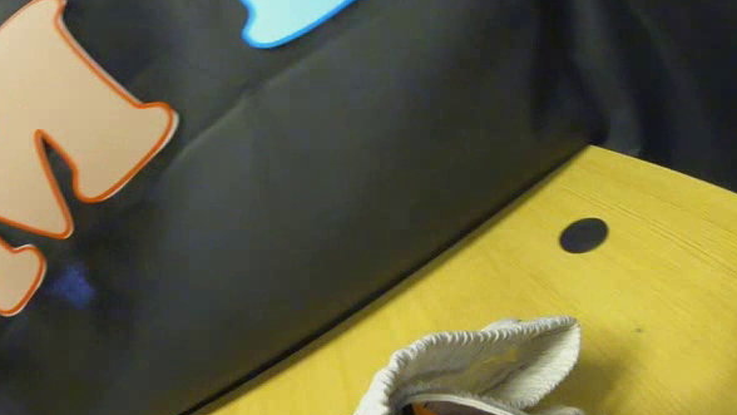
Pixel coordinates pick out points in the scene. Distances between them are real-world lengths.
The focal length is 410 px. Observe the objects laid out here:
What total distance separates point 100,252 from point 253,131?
0.900 ft

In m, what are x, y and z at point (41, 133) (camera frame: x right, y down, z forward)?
(-0.397, -0.118, 0.367)

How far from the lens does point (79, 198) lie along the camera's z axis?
1.352ft

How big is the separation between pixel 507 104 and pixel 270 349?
510mm

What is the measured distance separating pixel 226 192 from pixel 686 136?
682 millimetres

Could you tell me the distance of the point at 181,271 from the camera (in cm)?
48.8

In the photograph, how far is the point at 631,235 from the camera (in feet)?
1.23

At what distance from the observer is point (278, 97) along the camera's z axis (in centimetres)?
44.7

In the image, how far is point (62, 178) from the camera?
396 millimetres

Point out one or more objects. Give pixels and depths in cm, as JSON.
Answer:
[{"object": "gathered waist", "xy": [494, 359], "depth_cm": 16.1}]

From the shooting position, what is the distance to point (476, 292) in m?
0.45

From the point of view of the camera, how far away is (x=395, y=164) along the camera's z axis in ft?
1.61

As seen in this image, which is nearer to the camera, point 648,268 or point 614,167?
point 648,268

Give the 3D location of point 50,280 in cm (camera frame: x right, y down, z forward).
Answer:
(-43.9, 9.8, 42.0)

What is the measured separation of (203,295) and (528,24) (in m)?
0.60

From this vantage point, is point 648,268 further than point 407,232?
No

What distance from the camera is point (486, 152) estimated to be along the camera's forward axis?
1.671ft
